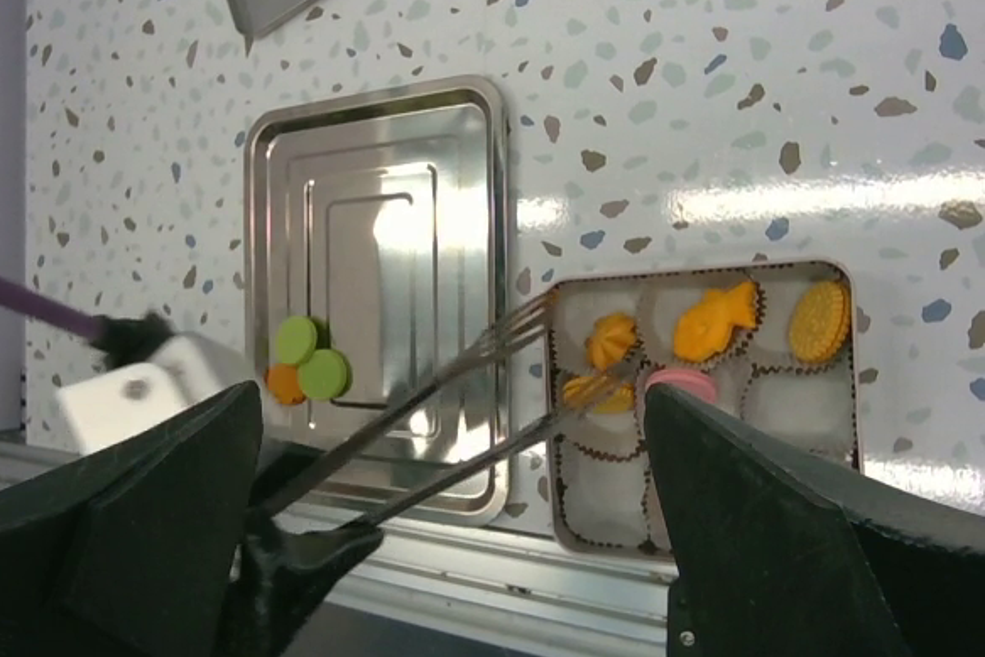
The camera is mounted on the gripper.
Input: Would you need to add to the orange fish-shaped cookie seen at x=705, y=326's x-coordinate to reach the centre's x?
Output: no
Input: If the orange fish-shaped cookie seen at x=705, y=326 were dragged vertically to the bottom of the photo, would the bottom-right quarter contain it?
Output: yes
Input: From the camera's view, which side of the gripper is the orange round sandwich cookie seen at x=821, y=313 not on, right or left?
Output: left
Input: Were the orange round sandwich cookie seen at x=821, y=313 moved across to the gripper's other side, would it appear right of the gripper in the image?
Output: no
